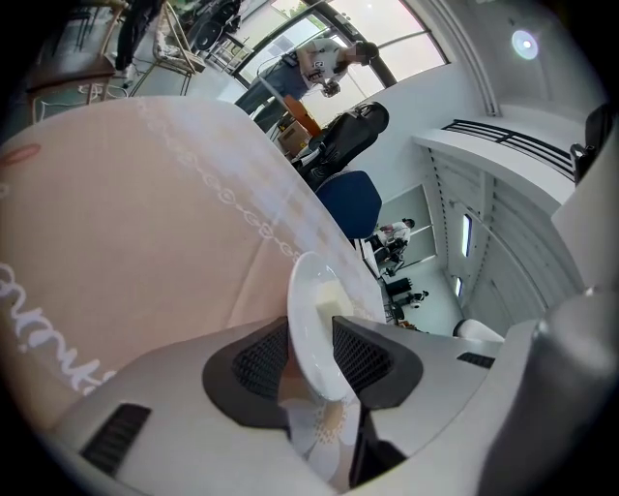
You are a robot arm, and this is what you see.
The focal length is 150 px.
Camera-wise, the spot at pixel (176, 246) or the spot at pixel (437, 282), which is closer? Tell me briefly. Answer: The spot at pixel (176, 246) is nearer.
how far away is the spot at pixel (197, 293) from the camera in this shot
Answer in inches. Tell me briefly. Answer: About 3.0 inches.
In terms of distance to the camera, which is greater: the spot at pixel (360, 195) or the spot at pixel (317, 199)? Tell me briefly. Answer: Probably the spot at pixel (360, 195).
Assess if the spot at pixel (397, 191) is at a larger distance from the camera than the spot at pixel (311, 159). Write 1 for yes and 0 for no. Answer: 1
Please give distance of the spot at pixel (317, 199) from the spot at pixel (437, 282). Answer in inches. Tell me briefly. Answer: I get 230.2 inches.
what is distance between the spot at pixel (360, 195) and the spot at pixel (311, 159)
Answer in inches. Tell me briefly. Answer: Estimated: 17.8 inches.
